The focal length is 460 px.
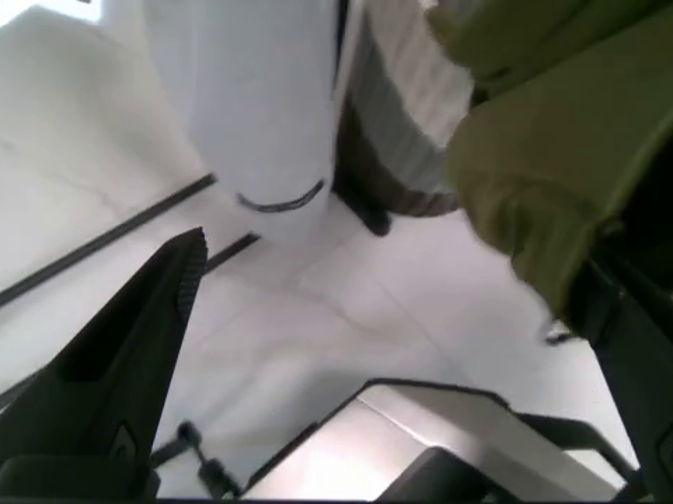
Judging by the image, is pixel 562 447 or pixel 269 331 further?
pixel 269 331

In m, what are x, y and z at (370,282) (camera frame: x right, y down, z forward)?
(0.062, 0.055, 0.829)

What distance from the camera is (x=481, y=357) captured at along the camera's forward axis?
80.3 centimetres

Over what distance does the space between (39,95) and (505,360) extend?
101.9cm

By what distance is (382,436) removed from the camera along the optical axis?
0.47 m

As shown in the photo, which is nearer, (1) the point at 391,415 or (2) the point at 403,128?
(1) the point at 391,415

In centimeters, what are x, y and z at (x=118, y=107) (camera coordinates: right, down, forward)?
(-43.4, -28.9, 90.8)

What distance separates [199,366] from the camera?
2.377 ft

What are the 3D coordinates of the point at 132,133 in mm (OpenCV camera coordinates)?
(-396, -230, 887)

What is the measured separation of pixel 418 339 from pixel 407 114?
0.40 m

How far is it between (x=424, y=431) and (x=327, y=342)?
314mm

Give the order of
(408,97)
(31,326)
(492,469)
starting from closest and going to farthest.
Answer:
(492,469)
(408,97)
(31,326)

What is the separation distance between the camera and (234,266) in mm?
801

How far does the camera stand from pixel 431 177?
2.287ft

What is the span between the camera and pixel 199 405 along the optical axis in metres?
0.70

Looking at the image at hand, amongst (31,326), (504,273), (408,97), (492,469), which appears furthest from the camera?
(504,273)

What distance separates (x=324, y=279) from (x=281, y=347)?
0.14m

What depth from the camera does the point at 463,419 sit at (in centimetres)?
49.2

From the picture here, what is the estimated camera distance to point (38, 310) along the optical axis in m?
0.72

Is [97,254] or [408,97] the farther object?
[97,254]

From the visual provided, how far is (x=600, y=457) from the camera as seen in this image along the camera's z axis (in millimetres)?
515

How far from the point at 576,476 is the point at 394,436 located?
0.678 ft

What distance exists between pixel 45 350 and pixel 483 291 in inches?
29.30
